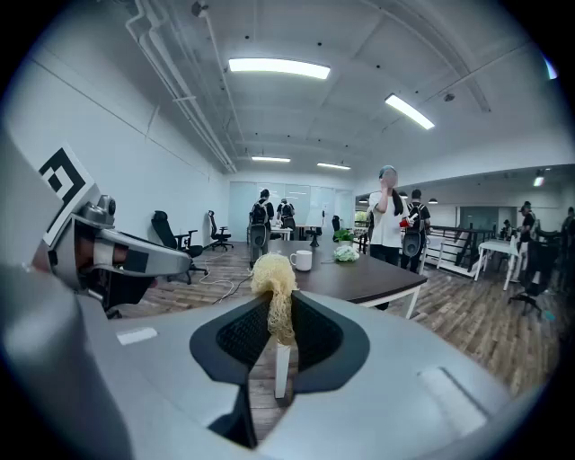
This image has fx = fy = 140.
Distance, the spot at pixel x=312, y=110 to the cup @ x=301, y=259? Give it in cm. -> 366.6 centimetres
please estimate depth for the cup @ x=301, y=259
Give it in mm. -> 675 millimetres
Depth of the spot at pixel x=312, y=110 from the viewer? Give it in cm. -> 269.8 centimetres
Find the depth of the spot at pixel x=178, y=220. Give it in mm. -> 2607 millimetres
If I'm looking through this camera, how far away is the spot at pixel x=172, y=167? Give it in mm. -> 2315 millimetres
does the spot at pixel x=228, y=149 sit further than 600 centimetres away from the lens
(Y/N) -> N
